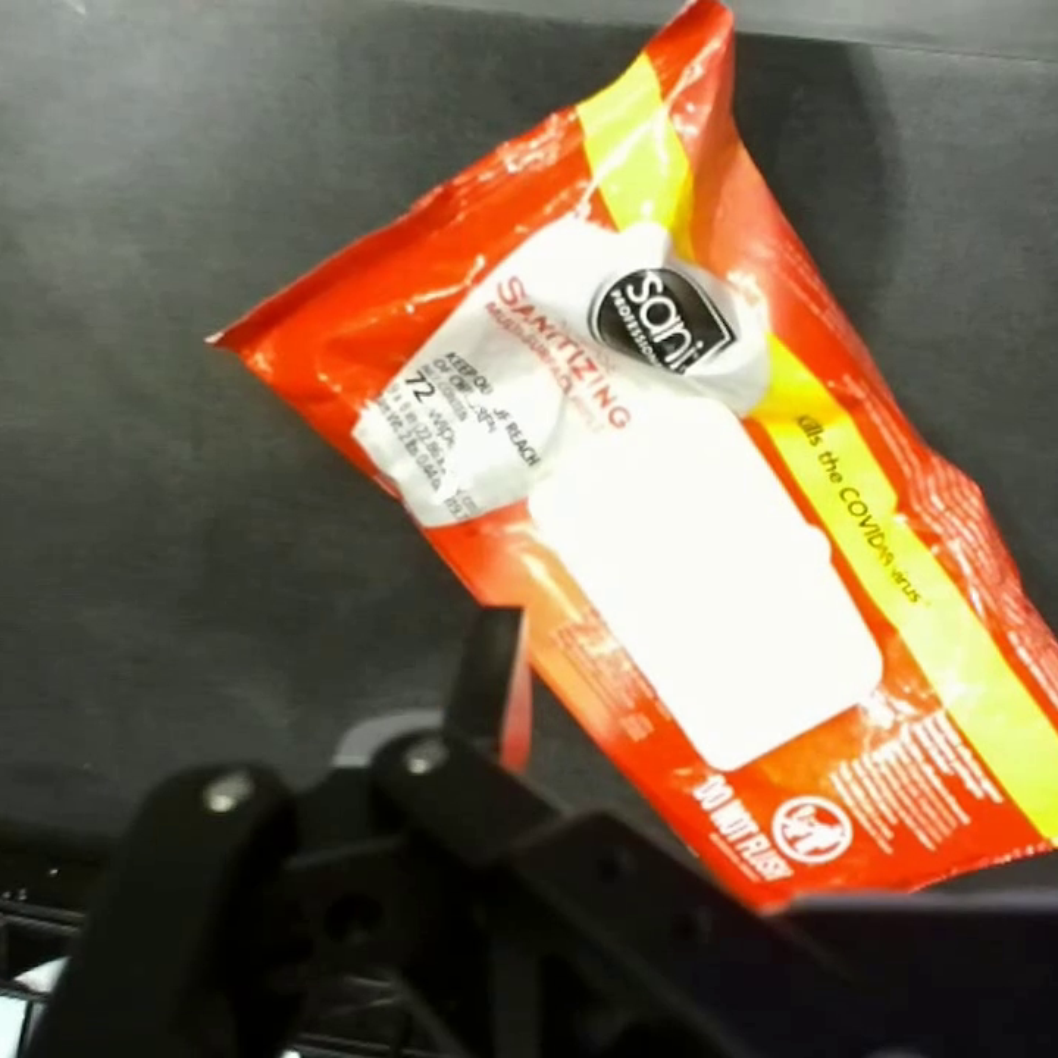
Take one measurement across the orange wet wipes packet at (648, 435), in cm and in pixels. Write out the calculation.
True span: about 26.4 cm
Edge pixels: (465, 171), (954, 876)
Span in pixels = sqrt((954 - 465)^2 + (876 - 171)^2) = 858 px
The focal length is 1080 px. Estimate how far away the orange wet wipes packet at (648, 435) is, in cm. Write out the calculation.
Distance from the camera = focal length * true span / span in pixels = 1080 * 26.4 / 858 = 33.2 cm
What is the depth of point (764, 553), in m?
0.311
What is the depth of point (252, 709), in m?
0.394
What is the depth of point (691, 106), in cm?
25.6
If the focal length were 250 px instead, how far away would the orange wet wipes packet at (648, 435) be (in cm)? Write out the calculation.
Distance from the camera = focal length * true span / span in pixels = 250 * 26.4 / 858 = 7.7 cm
